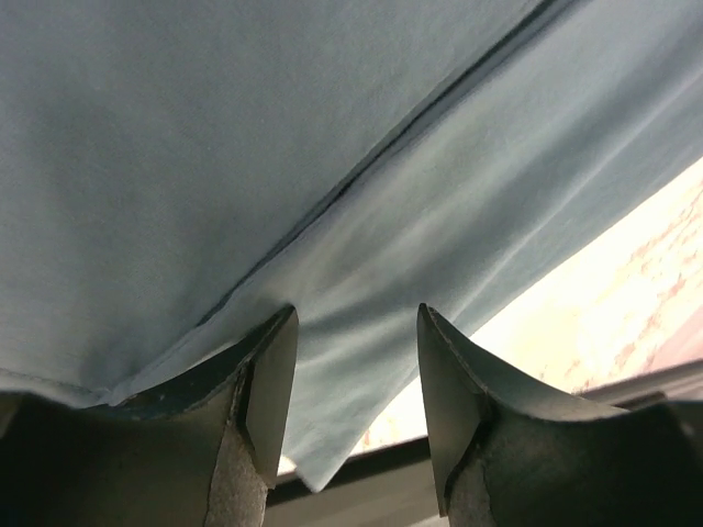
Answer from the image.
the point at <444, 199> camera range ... 145 millimeters
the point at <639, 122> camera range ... 159 millimeters
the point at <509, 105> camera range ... 131 millimeters
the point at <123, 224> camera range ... 107 millimeters
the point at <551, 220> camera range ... 176 millimeters
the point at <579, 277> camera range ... 232 millimeters
